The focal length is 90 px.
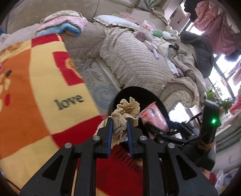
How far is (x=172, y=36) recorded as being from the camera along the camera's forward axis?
89.1cm

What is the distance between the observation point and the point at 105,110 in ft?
2.484

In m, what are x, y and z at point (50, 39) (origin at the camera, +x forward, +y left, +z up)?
(0.247, 0.283, 0.243)

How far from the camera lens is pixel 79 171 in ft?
0.135

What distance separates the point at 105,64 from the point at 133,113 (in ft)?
3.347

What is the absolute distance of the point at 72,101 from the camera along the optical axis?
0.166 metres

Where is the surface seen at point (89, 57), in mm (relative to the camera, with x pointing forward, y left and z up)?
(1002, 359, 502)

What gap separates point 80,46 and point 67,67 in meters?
0.815

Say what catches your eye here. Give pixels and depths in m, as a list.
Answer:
- packet [153,116]: 0.198 m
- round black trash bin [144,95]: 0.309 m
- crumpled beige paper tissue [125,111]: 0.133 m

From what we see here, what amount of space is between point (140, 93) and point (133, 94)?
2.8 centimetres

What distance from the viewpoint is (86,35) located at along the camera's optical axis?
2.453ft

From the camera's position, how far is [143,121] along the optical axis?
194 mm

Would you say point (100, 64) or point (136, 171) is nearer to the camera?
point (136, 171)

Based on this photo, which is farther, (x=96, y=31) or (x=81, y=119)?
(x=96, y=31)

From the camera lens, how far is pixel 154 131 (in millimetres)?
165

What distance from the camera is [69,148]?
61 mm

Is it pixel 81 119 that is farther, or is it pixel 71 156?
pixel 81 119

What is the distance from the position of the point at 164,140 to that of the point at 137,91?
186mm
